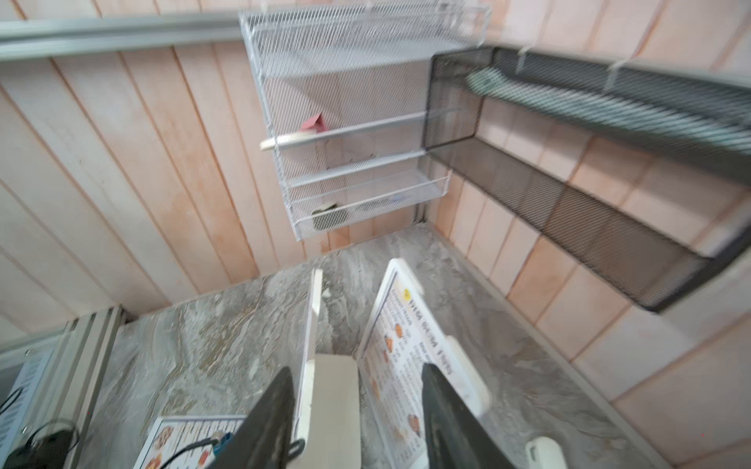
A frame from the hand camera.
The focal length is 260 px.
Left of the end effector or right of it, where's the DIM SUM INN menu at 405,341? Right
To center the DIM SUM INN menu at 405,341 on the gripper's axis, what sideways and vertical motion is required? 51 millimetres to the right and 160 millimetres down
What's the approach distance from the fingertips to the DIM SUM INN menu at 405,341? Around 162 millimetres
